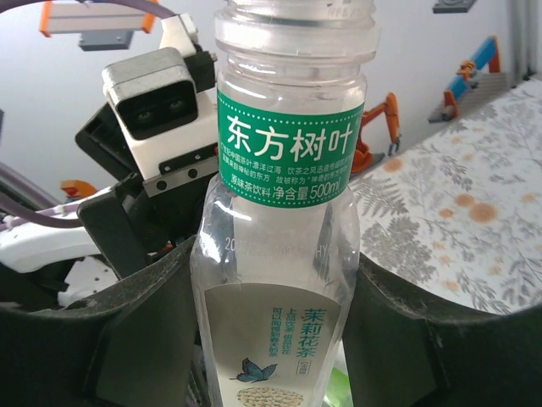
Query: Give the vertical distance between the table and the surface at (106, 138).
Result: 46.2 centimeters.
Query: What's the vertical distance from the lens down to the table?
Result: 51.5 centimeters.
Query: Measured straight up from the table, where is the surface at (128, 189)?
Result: 44.3 centimeters.
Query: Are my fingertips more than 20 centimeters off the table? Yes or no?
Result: Yes.
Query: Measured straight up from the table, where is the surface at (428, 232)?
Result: 0.0 centimeters.
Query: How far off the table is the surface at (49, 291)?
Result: 32.2 centimeters.
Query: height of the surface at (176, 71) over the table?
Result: 47.9 centimeters.
